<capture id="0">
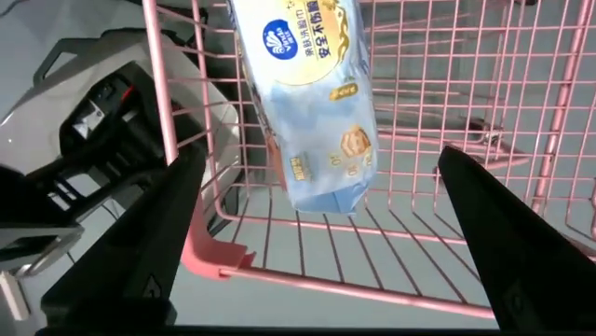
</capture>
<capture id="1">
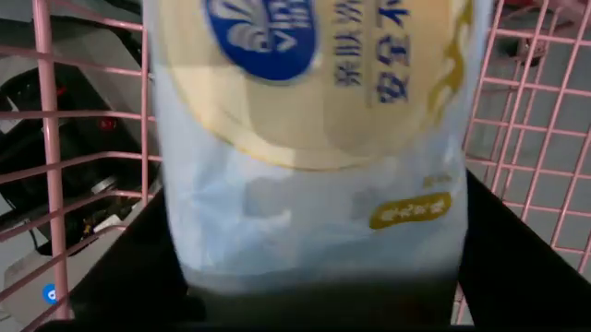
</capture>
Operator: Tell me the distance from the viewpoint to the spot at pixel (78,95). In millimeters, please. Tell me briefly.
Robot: Estimated at 594 millimeters.
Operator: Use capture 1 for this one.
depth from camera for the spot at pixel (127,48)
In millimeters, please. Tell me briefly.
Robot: About 583 millimeters from the camera.
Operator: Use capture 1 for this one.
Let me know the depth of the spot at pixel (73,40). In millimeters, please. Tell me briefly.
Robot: Around 567 millimeters.
